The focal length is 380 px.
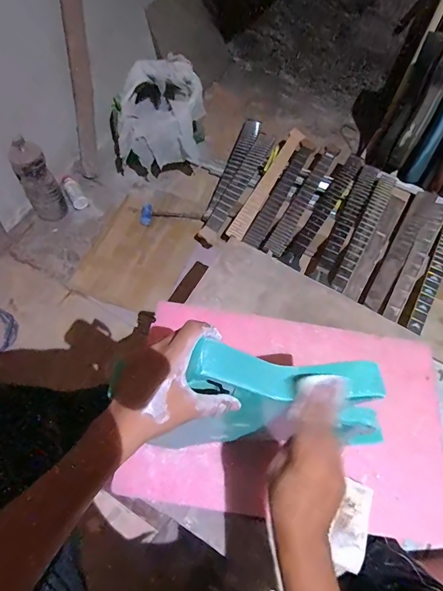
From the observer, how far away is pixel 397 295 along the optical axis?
45.33 inches

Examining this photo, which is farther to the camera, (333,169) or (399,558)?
(333,169)

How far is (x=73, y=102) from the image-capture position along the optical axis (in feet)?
4.18

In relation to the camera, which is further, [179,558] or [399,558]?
[179,558]

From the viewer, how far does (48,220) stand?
1.29 m

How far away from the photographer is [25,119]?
3.922ft

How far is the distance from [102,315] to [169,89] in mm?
755

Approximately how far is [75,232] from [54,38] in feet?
1.86

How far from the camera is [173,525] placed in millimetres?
916

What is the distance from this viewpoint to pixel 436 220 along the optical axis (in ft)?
4.13

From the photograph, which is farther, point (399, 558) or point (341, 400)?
point (399, 558)

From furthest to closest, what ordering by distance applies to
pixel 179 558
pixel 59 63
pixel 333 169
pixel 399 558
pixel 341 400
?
pixel 333 169 > pixel 59 63 > pixel 179 558 > pixel 399 558 > pixel 341 400

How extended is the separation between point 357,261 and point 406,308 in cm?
20.1

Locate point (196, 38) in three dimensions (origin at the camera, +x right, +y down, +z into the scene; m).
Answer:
(-0.100, -1.032, 1.523)

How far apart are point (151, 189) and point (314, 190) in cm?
59.4

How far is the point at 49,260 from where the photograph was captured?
1218mm

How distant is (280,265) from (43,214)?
0.88 meters

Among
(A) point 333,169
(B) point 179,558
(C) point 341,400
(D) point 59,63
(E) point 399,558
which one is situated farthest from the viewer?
(A) point 333,169

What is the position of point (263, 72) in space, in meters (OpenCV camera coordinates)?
(0.179, -0.957, 1.633)

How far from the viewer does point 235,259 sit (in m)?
0.80

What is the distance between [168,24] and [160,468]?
5.062ft

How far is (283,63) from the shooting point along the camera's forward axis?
1.63 m

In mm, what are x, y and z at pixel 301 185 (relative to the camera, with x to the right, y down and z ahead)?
(279, -384, 1330)
